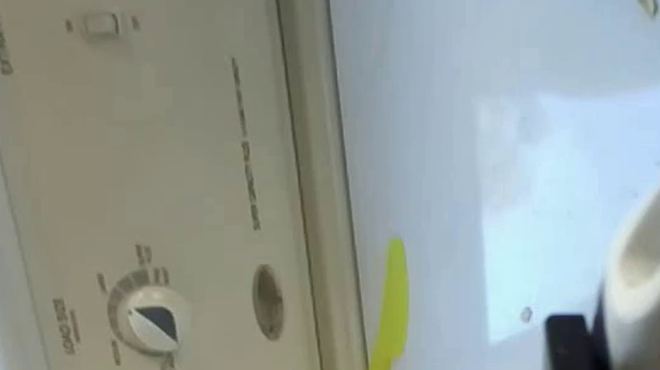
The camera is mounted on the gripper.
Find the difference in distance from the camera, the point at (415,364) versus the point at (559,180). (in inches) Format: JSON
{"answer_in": 4.7}
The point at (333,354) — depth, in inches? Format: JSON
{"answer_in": 22.0}
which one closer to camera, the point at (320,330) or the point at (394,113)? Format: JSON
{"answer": "point at (394,113)"}
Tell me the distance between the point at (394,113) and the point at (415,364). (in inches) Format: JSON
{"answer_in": 5.5}
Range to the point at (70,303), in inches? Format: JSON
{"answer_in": 20.8}
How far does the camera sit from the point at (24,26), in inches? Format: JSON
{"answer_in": 19.9}
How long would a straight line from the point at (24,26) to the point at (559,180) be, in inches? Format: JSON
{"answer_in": 11.4}
